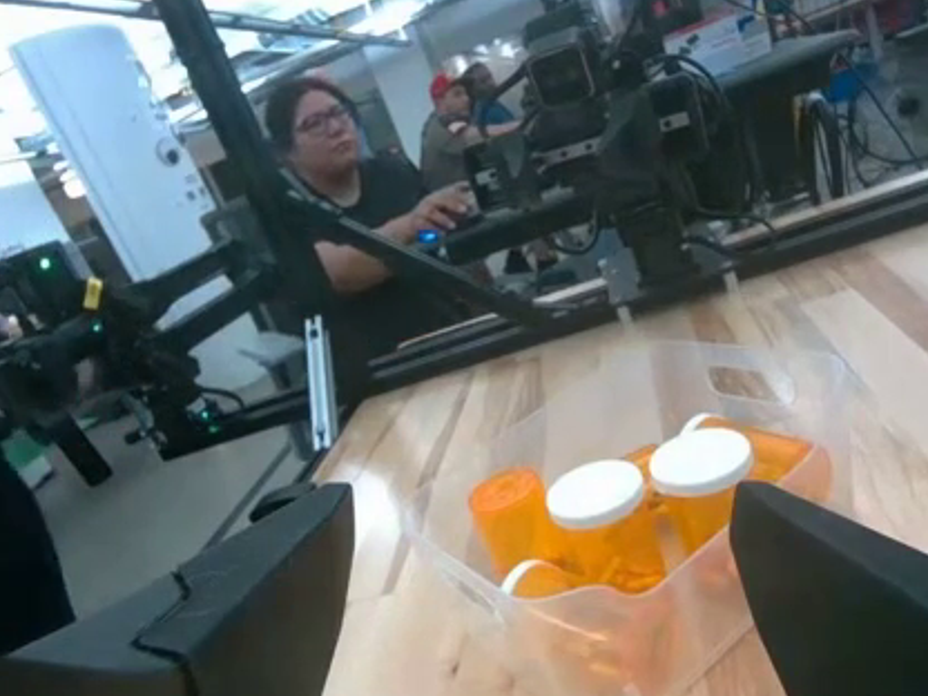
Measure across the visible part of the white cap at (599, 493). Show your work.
Physical size ≈ 4.2 cm
Opposite edges: (549, 510), (640, 480)
Size in pixels = sqrt((640 - 549)^2 + (510 - 480)^2) = 96 px
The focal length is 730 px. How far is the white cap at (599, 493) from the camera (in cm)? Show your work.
Distance from the camera = focal length * physical size / size in pixels = 730 * 4.2 / 96 = 31.9 cm
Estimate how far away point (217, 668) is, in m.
0.064
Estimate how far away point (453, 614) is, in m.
0.405
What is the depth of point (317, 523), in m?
0.090
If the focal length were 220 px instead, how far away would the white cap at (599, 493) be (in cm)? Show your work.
Distance from the camera = focal length * physical size / size in pixels = 220 * 4.2 / 96 = 9.6 cm
